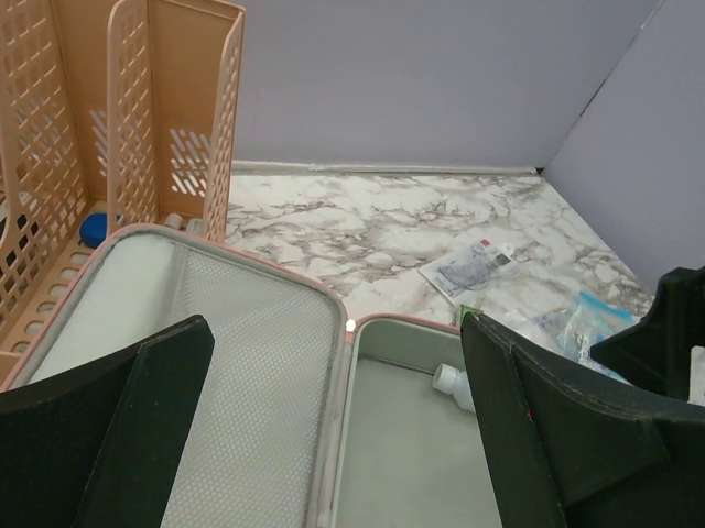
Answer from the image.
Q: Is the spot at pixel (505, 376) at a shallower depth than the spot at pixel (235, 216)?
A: Yes.
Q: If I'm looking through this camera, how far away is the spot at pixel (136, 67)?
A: 36.9 centimeters.
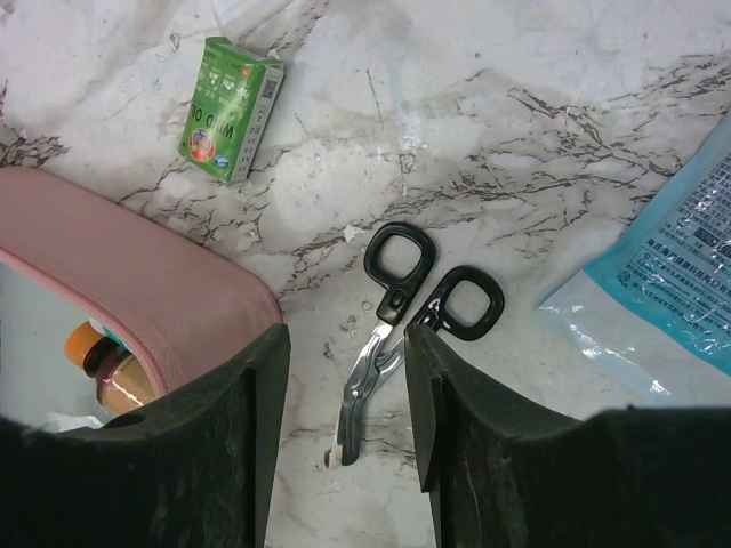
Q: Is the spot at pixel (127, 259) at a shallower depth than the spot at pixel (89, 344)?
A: Yes.
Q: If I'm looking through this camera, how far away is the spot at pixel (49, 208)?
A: 22.8 centimeters.
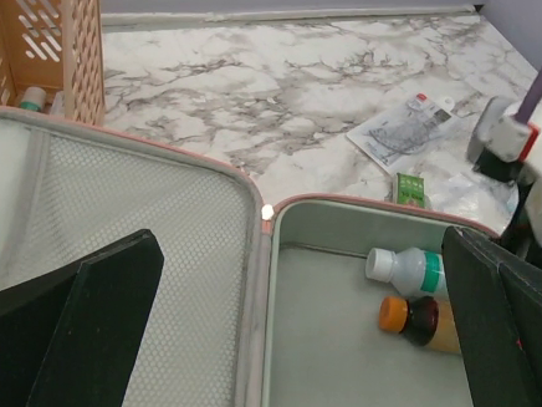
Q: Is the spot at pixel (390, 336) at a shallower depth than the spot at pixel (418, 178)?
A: Yes.
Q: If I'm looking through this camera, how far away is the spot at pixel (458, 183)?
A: 57.7 centimeters.
